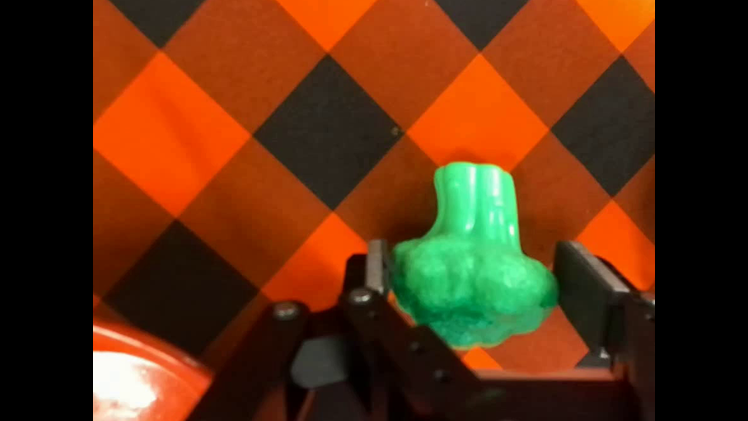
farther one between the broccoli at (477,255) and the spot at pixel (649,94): the spot at pixel (649,94)
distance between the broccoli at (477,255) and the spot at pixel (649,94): 105 millimetres
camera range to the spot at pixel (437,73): 172 millimetres
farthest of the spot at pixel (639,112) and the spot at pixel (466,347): the spot at pixel (639,112)
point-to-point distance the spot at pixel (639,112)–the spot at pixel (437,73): 83 millimetres
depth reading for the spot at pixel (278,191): 173 millimetres
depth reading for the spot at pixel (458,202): 153 millimetres
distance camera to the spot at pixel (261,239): 175 millimetres
